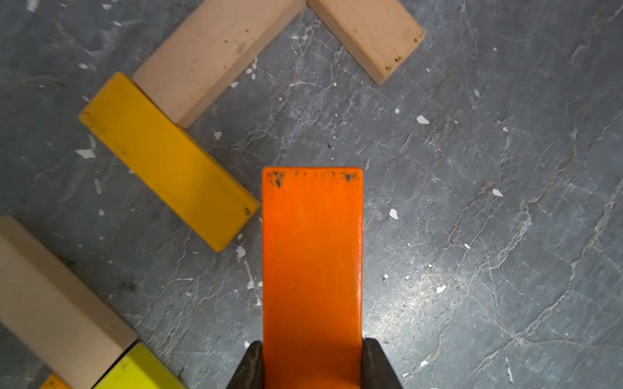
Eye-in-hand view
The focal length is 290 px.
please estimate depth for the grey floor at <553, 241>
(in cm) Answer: ~15.9 cm
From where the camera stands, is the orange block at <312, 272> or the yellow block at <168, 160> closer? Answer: the orange block
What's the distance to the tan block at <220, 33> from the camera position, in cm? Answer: ~13.8 cm
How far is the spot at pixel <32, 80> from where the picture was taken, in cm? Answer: ~15.0 cm
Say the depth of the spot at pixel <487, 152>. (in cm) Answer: ~15.6 cm
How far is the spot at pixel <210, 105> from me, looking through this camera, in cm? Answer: ~15.3 cm
